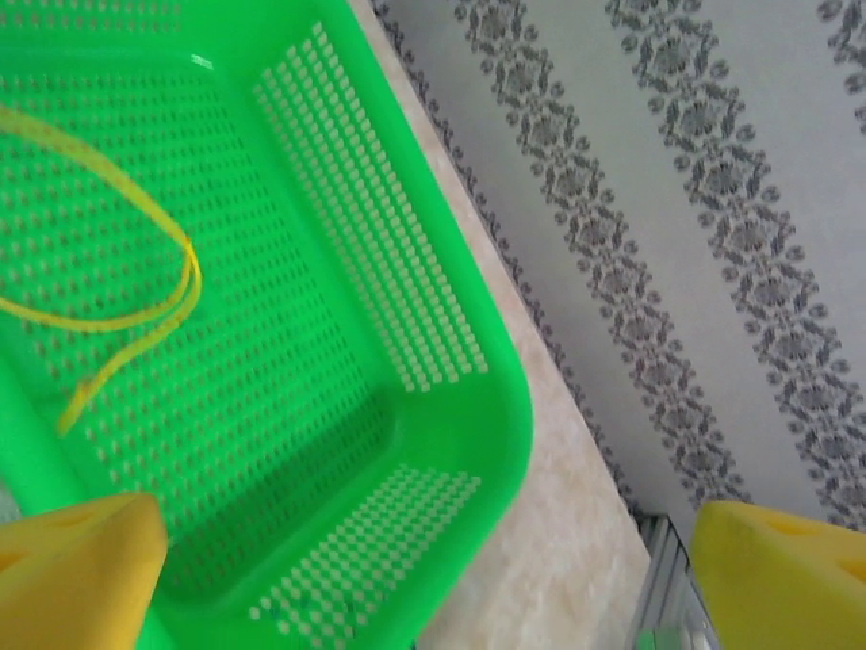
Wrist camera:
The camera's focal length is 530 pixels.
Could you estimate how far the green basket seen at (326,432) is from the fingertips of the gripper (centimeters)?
26.2

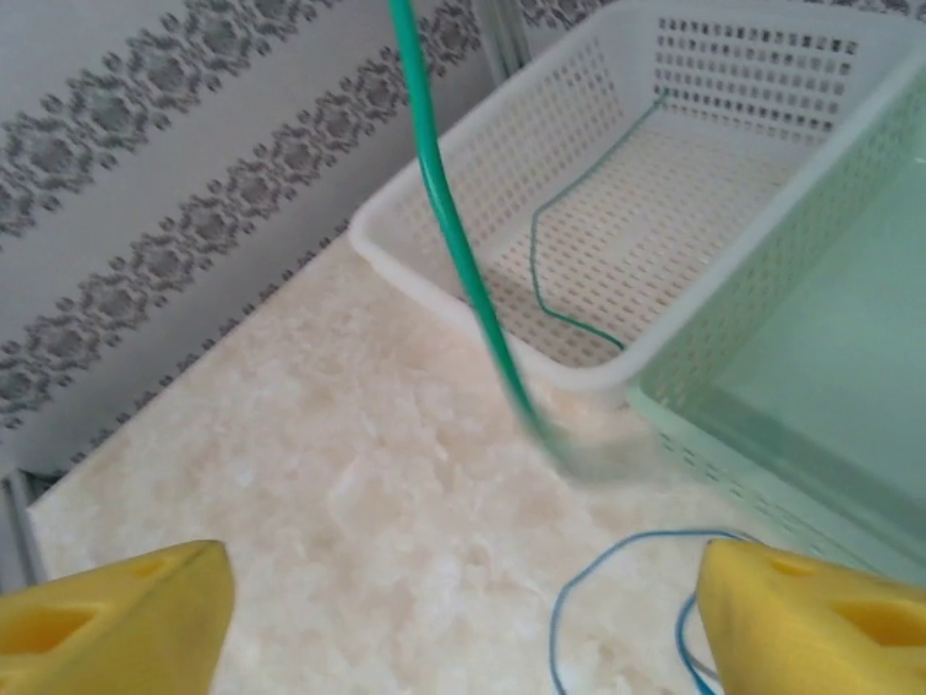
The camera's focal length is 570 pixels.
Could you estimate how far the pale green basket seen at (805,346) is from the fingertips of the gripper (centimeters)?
35.7

